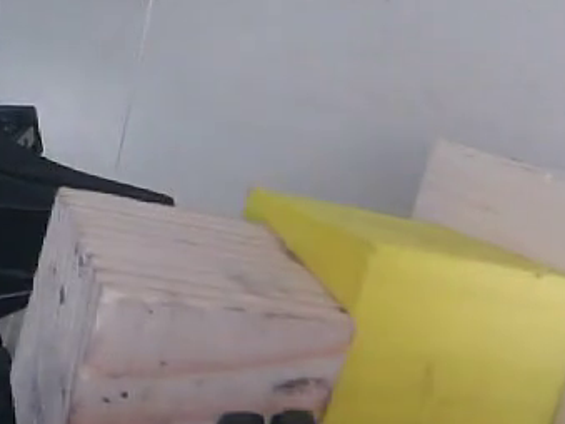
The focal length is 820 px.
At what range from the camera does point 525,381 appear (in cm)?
18.2

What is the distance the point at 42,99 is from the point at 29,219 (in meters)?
1.069

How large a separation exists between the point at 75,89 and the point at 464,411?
0.942 m

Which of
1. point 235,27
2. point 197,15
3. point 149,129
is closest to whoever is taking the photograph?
point 235,27

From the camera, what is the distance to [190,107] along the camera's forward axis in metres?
0.673

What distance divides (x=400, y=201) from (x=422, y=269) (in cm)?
23.0

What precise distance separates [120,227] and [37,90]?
1190mm

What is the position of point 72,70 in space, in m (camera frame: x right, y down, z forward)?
(-0.276, -0.185, 1.083)

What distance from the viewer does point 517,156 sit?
1.080 feet

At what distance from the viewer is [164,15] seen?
776mm

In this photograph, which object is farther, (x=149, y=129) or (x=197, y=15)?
(x=149, y=129)

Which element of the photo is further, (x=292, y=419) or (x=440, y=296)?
(x=440, y=296)

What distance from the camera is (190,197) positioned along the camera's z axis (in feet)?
2.099

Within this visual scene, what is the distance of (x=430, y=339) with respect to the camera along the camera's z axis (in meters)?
0.168

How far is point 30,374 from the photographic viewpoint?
170mm

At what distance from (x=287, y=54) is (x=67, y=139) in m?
0.583

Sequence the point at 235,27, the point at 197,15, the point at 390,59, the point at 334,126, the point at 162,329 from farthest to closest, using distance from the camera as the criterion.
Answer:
1. the point at 197,15
2. the point at 235,27
3. the point at 334,126
4. the point at 390,59
5. the point at 162,329

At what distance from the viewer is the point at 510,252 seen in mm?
206

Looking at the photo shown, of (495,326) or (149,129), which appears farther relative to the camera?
(149,129)

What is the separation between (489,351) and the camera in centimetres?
17.6

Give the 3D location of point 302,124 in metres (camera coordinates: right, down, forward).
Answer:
(0.012, -0.052, 0.495)

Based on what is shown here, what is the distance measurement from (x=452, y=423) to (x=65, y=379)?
3.22 inches

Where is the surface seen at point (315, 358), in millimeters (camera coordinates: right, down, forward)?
(6, 28, 159)
